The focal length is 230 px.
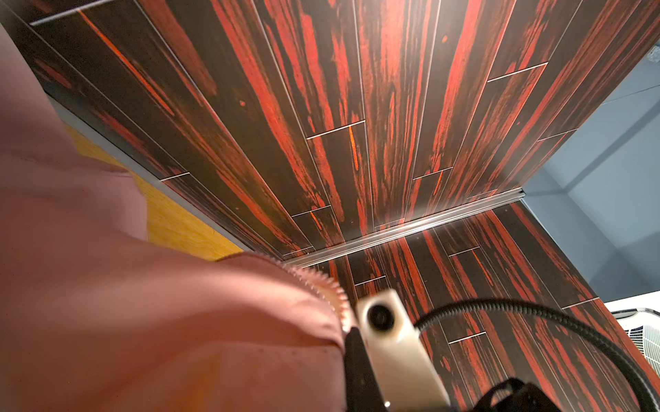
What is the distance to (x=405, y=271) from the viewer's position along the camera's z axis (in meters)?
0.793

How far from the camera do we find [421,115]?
17.20 inches

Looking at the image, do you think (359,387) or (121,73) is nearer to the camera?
(359,387)

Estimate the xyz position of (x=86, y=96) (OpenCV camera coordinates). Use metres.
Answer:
(-0.322, -0.135, 0.293)

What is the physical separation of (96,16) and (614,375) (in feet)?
3.842

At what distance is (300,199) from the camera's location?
22.24 inches

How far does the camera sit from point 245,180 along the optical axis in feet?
1.540

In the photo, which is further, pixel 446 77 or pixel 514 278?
pixel 514 278

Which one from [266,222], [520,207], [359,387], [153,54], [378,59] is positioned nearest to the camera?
[359,387]

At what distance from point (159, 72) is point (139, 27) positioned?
0.149ft

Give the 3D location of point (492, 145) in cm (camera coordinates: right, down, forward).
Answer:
(37.0, -15.0, 56.7)

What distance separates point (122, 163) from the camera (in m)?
0.349

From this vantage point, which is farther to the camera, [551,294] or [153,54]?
[551,294]

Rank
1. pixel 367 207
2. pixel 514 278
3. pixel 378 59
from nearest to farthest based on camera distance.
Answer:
pixel 378 59, pixel 367 207, pixel 514 278

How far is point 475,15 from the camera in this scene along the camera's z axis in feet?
1.044

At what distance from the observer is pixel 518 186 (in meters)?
0.811

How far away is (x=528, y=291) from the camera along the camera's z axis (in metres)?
0.707

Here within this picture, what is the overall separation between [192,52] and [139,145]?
0.589ft

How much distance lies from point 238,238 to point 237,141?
0.330 metres

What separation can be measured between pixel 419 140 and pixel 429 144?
3.1 centimetres

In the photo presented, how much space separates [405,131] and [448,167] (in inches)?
8.36

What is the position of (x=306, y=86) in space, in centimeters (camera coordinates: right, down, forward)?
(-5.0, -17.2, 34.2)

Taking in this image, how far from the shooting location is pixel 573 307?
0.669m
